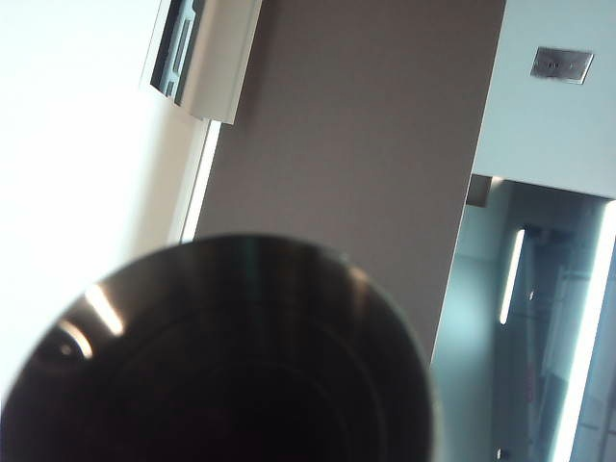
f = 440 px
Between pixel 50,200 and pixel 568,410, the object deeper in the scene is pixel 568,410.
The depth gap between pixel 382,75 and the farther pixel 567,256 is 1.889m.
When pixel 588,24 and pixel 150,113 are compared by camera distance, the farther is pixel 588,24.
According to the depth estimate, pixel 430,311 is 0.477m from the camera.
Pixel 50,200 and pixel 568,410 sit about 2.800m from each other.
